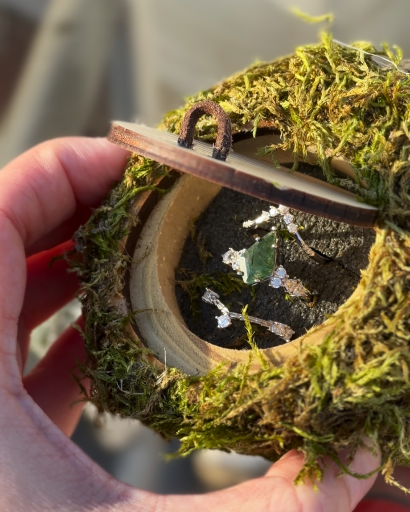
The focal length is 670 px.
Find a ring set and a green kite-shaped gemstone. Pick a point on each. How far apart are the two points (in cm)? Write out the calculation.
Ring set: pixel (264, 269), depth ~ 12.8 cm
Green kite-shaped gemstone: pixel (259, 259), depth ~ 12.8 cm
Gap in the image plane ~ 0.2 cm
Depth gap = 12.8 - 12.8 = 0.0 cm
Total distance = sqrt(gap in the image plane**2 + depth gap**2) = sqrt(0.2**2 + 0.0**2) = 0.2 cm
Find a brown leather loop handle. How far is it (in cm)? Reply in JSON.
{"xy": [222, 128], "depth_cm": 10.9}
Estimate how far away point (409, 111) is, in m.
0.110
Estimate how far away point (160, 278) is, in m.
0.131
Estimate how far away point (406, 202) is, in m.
0.108
